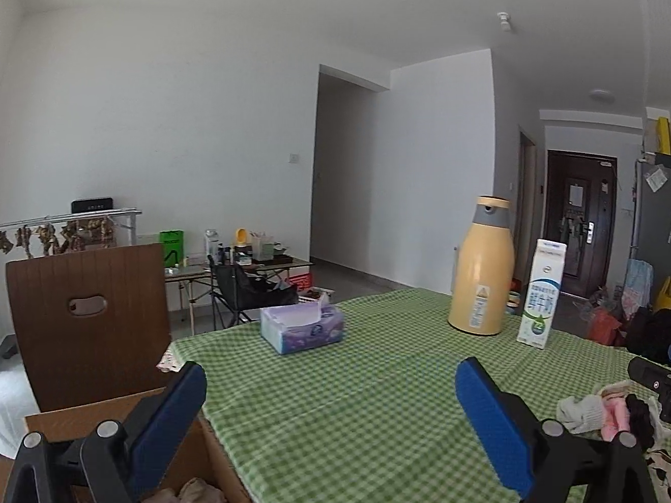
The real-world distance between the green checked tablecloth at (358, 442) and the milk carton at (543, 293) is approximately 510 mm.
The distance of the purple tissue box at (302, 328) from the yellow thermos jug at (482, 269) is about 408 mm.
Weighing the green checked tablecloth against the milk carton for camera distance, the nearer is the green checked tablecloth.
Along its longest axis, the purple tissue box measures 164 mm.
